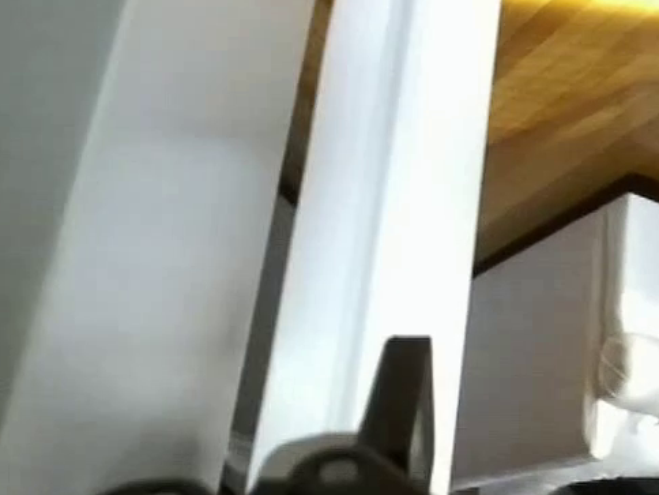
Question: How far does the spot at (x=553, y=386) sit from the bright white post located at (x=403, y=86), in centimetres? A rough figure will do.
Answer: 221 cm

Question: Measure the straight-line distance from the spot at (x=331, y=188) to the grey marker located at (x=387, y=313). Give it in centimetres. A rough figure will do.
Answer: No grey marker in view, so I can't say.

